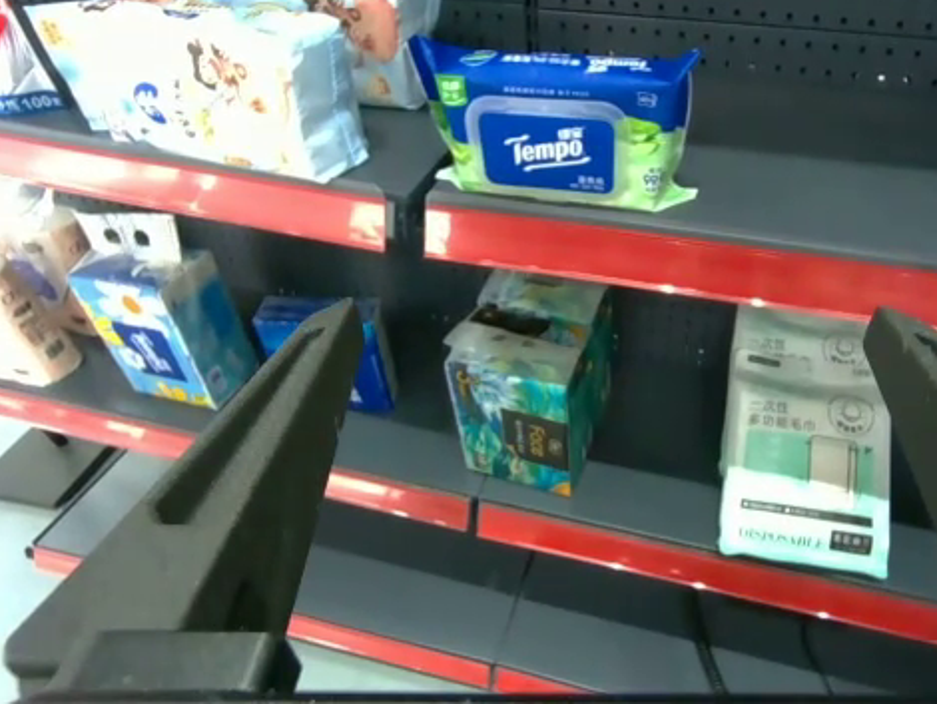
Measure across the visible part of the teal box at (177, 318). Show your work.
Real span ≈ 15.4 cm
Endpoints: (111, 352), (227, 294)
Apparent span = √((227 - 111)² + (352 - 294)²) = 130 px
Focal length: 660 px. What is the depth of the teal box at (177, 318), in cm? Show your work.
Distance = focal length · real span / apparent span = 660 · 15.4 / 130 = 78.2 cm
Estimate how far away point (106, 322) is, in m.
0.750
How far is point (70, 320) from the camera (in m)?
0.848
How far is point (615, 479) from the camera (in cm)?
76.2
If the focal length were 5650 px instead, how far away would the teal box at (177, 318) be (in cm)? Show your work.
Distance = focal length · real span / apparent span = 5650 · 15.4 / 130 = 669.3 cm
